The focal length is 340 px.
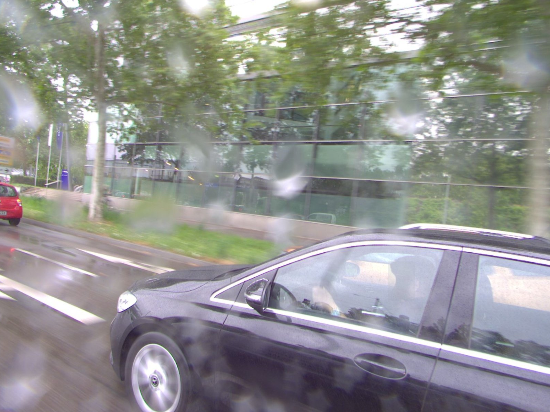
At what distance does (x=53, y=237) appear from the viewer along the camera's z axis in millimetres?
10414

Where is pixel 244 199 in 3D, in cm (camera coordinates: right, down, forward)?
(-709, -132, 7708)

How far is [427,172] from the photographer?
16.6 m

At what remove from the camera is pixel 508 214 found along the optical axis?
49.3ft

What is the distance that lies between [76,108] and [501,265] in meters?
20.4

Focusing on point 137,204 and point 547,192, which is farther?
point 137,204

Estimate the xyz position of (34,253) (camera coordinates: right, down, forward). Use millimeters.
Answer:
(-5368, 1025, 7245)

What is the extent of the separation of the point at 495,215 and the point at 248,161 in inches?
826

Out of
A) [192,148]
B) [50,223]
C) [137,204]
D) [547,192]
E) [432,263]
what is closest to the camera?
[432,263]

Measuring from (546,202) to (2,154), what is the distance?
83.8 feet

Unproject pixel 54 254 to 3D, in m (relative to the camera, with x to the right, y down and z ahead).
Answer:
(-5.10, 1.09, 7.54)

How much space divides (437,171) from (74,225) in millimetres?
15989

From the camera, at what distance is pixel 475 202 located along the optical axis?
15598 millimetres

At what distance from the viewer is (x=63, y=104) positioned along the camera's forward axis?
18671 millimetres

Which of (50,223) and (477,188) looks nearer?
(50,223)

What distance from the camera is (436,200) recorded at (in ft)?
53.8

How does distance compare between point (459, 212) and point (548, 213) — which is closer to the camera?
point (548, 213)

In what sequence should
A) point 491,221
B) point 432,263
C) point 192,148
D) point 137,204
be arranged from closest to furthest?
point 432,263 → point 491,221 → point 137,204 → point 192,148

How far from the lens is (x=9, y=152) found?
65.9ft

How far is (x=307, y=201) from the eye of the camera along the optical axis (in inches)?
767

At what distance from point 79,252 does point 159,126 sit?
37.1 feet

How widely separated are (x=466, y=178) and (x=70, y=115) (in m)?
21.4

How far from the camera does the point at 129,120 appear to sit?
19.5 m
